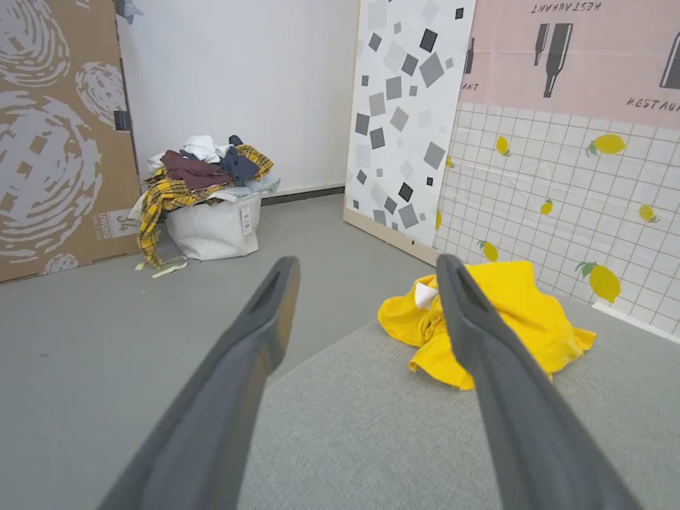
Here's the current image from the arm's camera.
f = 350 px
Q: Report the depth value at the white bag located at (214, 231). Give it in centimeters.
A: Roughly 131.9 centimeters.
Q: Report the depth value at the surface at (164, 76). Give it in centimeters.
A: Roughly 137.1 centimeters.
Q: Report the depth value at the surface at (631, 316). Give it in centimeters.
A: Roughly 88.4 centimeters.
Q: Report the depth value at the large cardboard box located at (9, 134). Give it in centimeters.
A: Roughly 100.0 centimeters.
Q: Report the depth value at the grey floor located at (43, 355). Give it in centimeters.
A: Roughly 91.5 centimeters.
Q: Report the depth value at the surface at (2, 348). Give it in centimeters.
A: Roughly 92.8 centimeters.
